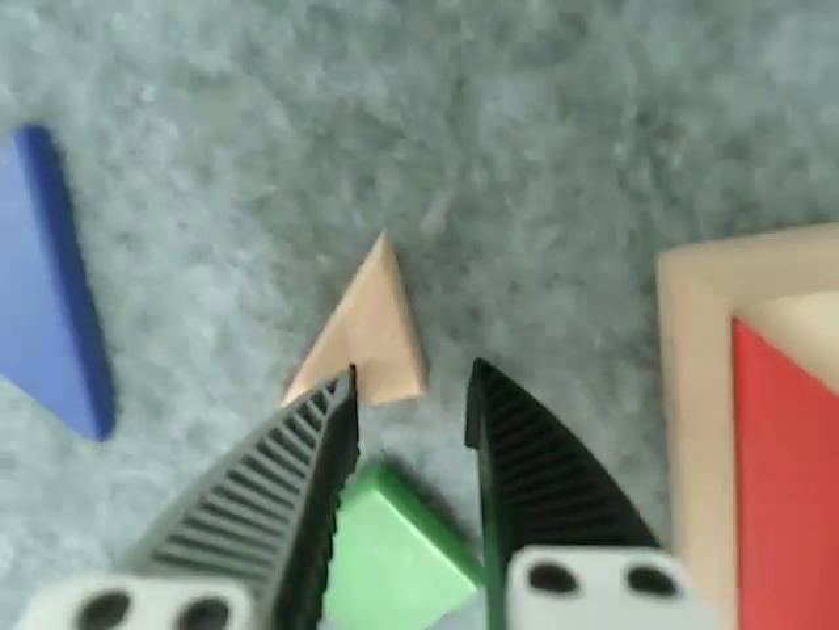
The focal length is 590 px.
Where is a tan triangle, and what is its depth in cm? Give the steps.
Location: (370, 332)
Endpoints: (330, 317), (426, 374)
Size in the image = sqrt((426 - 330)^2 + (374 - 317)^2) = 112 px
Real size ≈ 2.3 cm
Distance from the camera = focal length * real size / size in the image = 590 * 2.3 / 112 = 12.1 cm
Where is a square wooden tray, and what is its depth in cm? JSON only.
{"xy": [694, 343], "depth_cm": 10.9}
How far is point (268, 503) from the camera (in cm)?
8.7
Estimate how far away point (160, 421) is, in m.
0.14
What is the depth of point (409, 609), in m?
0.13
